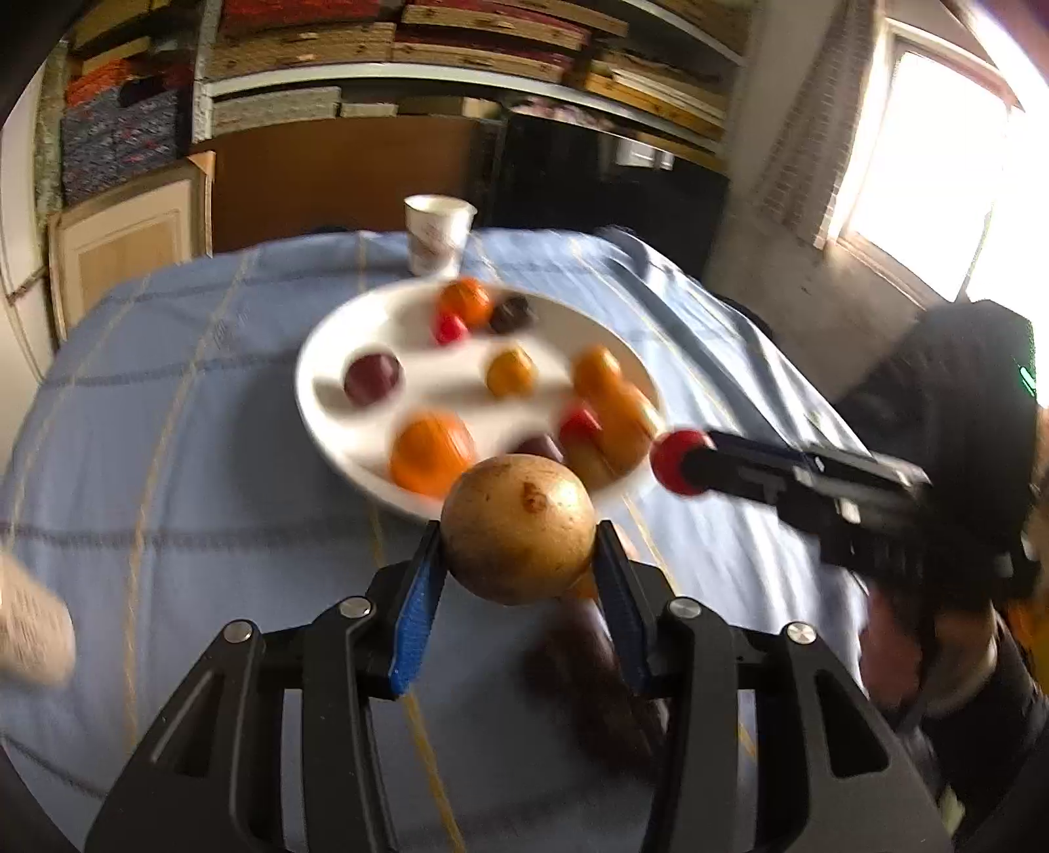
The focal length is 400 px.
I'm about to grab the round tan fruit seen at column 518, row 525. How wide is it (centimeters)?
For the round tan fruit seen at column 518, row 525, the width is 4.4 centimeters.
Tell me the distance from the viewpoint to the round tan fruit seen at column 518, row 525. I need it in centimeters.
The distance from the camera to the round tan fruit seen at column 518, row 525 is 9.9 centimeters.
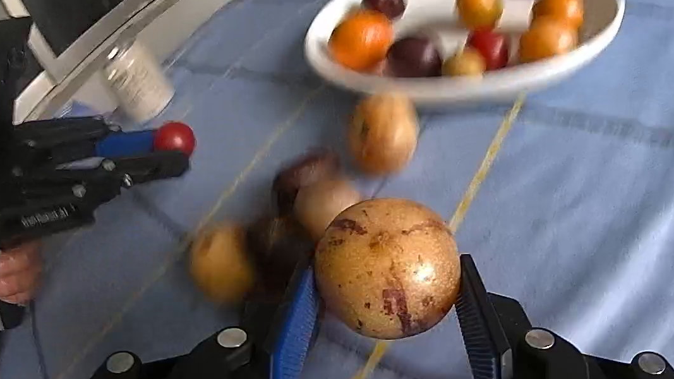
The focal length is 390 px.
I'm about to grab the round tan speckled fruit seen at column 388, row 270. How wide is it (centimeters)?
For the round tan speckled fruit seen at column 388, row 270, the width is 4.2 centimeters.
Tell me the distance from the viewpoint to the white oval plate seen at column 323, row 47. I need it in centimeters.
The distance from the camera to the white oval plate seen at column 323, row 47 is 29.6 centimeters.
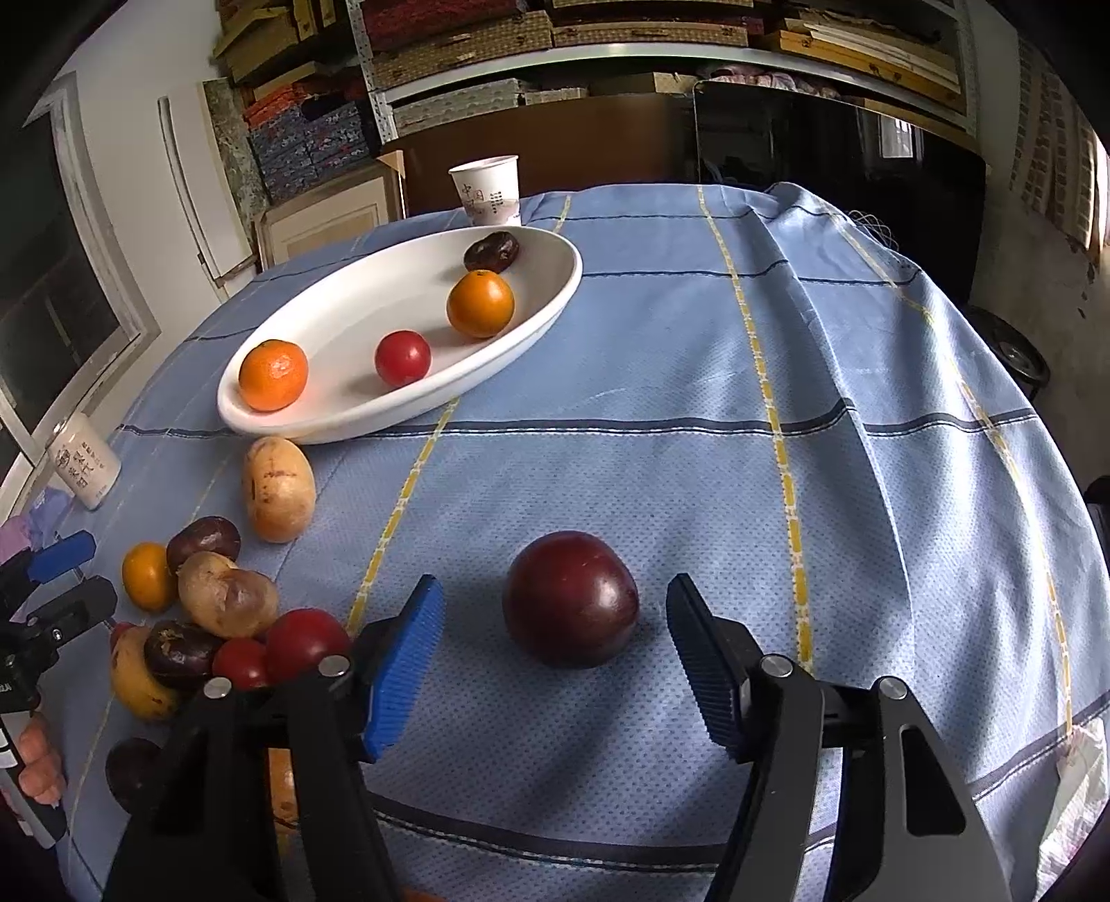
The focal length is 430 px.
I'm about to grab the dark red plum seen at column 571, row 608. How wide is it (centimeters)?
For the dark red plum seen at column 571, row 608, the width is 3.9 centimeters.
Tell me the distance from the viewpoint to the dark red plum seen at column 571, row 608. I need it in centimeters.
The distance from the camera to the dark red plum seen at column 571, row 608 is 10.5 centimeters.
